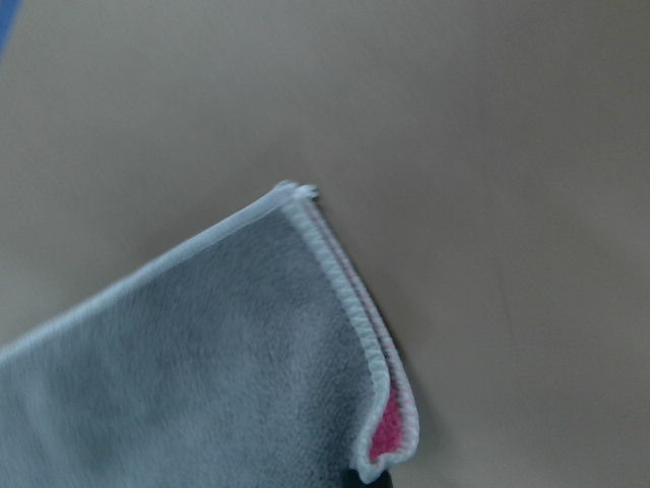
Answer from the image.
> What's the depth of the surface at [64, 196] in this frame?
20.5 cm
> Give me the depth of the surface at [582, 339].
16.8 cm
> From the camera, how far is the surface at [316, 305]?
18.1 cm
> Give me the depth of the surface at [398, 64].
16.6 cm
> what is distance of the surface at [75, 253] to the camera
20.9 cm
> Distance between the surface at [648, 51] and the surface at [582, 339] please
9.8 cm
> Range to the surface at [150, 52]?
18.5 cm
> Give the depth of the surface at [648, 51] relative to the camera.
14.8 cm
